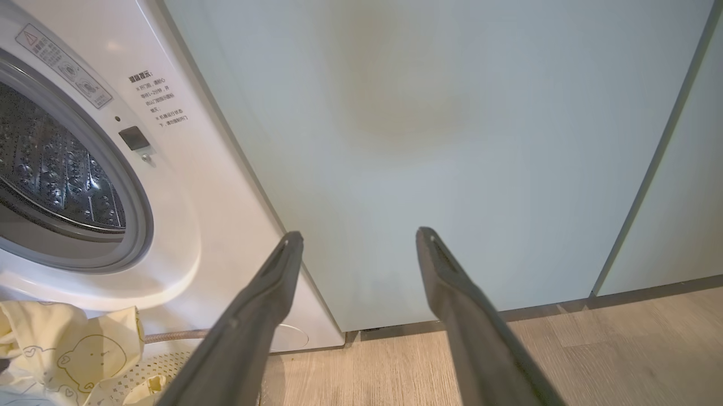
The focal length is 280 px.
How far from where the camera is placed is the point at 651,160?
0.284 m

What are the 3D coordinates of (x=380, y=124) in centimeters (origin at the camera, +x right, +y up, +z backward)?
(1.7, 7.4, -25.2)

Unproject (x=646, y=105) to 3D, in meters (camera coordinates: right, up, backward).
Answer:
(0.270, 0.096, -0.247)

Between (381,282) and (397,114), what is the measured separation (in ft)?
0.809

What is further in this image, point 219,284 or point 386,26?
point 219,284

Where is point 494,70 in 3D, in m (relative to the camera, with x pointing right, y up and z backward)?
(0.110, 0.113, -0.226)

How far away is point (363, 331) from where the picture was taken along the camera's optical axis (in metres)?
0.562

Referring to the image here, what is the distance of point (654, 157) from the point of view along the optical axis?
0.281 metres

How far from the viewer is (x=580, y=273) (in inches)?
15.76

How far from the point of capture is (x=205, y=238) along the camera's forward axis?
1.105 feet

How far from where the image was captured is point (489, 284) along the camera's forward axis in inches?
16.17

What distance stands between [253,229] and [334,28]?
0.235m

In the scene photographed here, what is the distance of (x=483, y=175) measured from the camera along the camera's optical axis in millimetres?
290

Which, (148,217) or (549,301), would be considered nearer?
(148,217)

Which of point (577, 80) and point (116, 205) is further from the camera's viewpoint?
point (116, 205)

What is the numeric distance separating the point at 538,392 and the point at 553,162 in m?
0.293

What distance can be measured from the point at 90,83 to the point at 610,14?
450 mm

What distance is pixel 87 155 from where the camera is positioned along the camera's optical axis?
31.0cm

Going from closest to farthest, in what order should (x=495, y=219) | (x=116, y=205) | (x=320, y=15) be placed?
(x=320, y=15) → (x=495, y=219) → (x=116, y=205)

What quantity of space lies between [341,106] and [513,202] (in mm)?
222

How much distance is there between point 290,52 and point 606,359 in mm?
636

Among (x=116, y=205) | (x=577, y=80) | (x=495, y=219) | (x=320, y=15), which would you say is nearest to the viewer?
(x=320, y=15)

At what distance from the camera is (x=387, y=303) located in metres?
0.431
